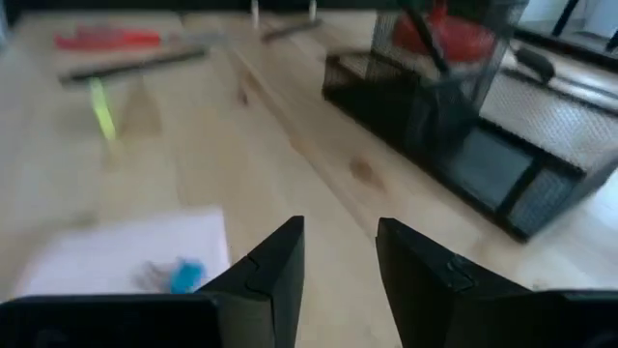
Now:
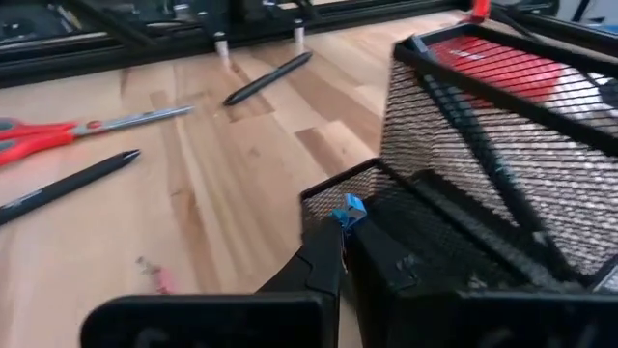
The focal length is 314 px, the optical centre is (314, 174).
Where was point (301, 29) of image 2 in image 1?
[314, 2]
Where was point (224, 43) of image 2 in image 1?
[256, 2]
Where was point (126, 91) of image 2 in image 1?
[186, 24]
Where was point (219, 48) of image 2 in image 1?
[252, 6]
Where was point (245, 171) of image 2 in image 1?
[283, 68]
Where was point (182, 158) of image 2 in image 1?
[239, 58]
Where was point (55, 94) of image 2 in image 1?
[133, 19]
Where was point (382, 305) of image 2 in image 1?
on the gripper
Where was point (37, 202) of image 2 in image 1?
[151, 64]
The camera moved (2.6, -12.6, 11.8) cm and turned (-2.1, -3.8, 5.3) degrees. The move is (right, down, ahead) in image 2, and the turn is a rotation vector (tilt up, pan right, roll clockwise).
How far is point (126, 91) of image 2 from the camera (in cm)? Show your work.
In image 1: (186, 24)
Lens distortion: small
With the camera's turn undone = (186, 24) rotated by (2.1, 3.8, -5.3) degrees = (194, 25)
Shift in x = 194 − 126 = 68 px
Pixels from centre = 194 − 314 = -120 px
Depth = (focal length × move right − pixels from centre × move ahead) / shift = (314 × 2.6 − (-120) × 11.8) / 68 = (816.4 − (-1416)) / 68 = 2232.4 / 68 = 32.8 cm
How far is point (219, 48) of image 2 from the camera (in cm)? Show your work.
In image 1: (252, 6)
Lens distortion: small
With the camera's turn undone = (252, 6) rotated by (2.1, 3.8, -5.3) degrees = (257, -1)
Shift in y = -1 − 48 = -49 px
Pixels from centre = -1 − 174 = -175 px
Depth = (focal length × move down − pixels from centre × move ahead) / shift = (314 × (-12.6) − (-175) × 11.8) / (-49) = (-3956.4 − (-2065)) / (-49) = -1891.4 / (-49) = 38.6 cm
